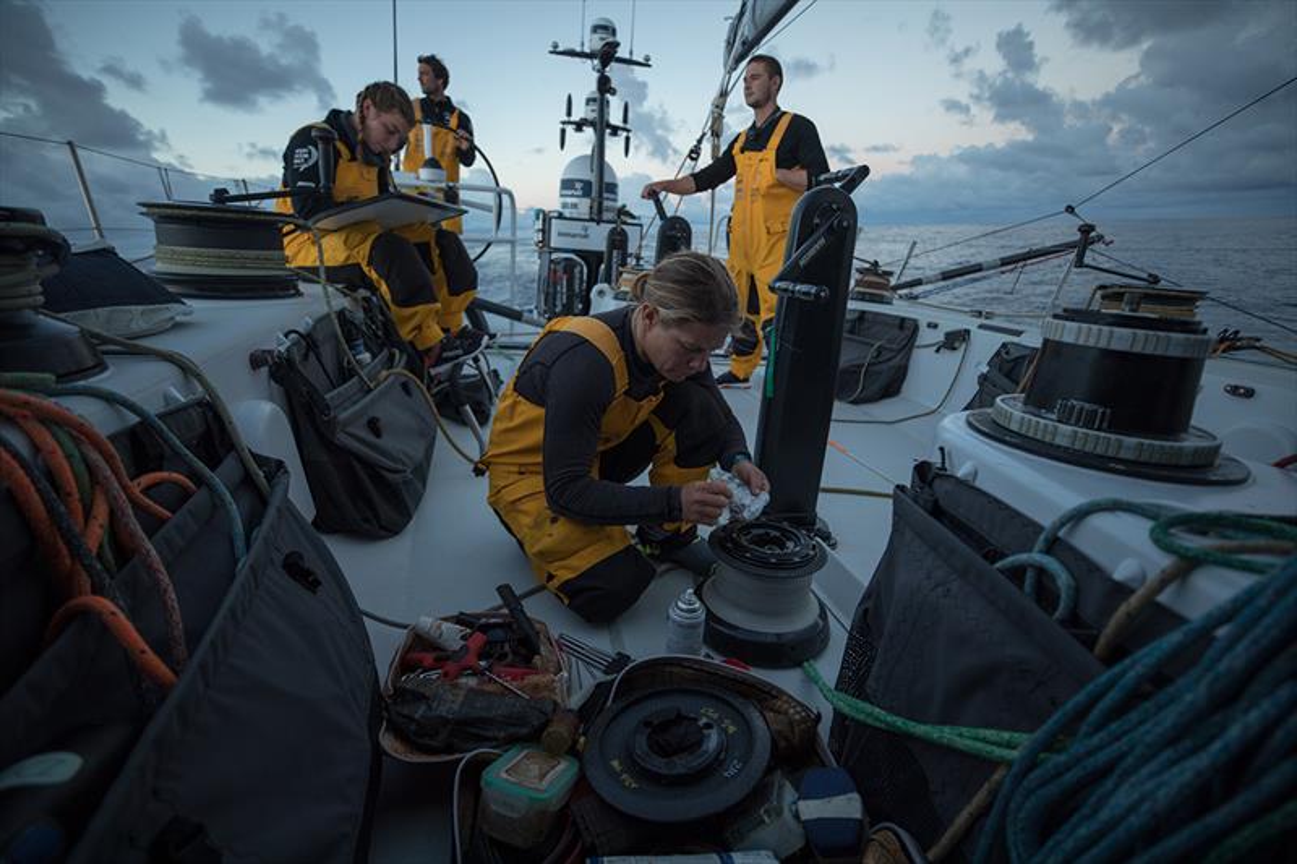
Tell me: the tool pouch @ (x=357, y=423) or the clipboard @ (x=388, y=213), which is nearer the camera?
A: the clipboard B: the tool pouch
B
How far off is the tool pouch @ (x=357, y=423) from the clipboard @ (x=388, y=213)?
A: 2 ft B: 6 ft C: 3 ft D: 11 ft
C
